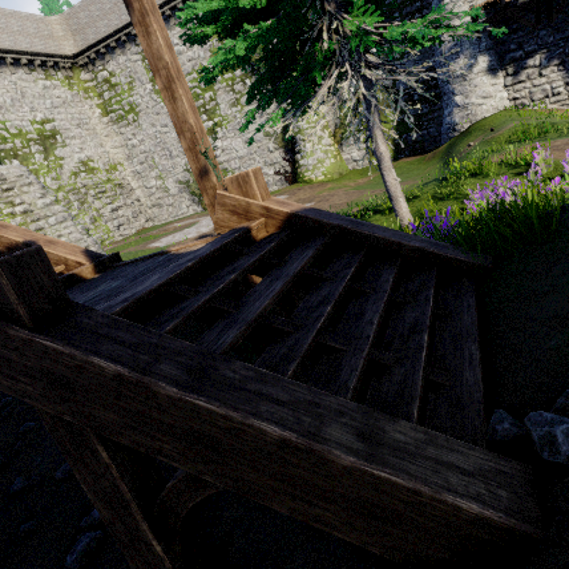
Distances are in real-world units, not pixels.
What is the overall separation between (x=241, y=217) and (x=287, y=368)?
9.10 feet

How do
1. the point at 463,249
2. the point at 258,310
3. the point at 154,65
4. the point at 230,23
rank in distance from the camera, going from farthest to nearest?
the point at 230,23
the point at 154,65
the point at 463,249
the point at 258,310

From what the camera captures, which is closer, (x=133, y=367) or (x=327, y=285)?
(x=133, y=367)

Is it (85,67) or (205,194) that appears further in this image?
(85,67)

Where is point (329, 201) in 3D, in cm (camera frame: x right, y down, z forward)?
(227, -412, 2105)

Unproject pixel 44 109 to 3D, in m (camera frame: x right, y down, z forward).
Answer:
(-15.86, -11.60, 29.26)

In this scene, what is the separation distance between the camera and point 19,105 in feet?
91.0

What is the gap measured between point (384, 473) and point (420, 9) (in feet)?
90.0

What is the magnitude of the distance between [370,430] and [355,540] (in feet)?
1.75

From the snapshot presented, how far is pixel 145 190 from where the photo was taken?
113ft

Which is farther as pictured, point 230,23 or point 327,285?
point 230,23

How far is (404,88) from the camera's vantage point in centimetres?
2473

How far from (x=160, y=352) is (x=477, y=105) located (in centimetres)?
2300

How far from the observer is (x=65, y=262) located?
250 inches

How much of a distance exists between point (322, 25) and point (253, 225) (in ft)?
18.4

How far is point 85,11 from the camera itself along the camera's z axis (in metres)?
29.7

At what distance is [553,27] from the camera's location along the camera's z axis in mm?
19169

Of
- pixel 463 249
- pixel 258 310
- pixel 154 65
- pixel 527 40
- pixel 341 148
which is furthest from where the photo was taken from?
pixel 341 148

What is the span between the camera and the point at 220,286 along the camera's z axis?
3346 millimetres

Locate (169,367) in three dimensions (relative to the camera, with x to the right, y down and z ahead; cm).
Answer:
(-58, 42, 221)

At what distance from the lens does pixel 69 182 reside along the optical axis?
29673 mm

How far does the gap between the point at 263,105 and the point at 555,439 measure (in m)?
8.01

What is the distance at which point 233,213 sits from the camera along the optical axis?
16.5ft
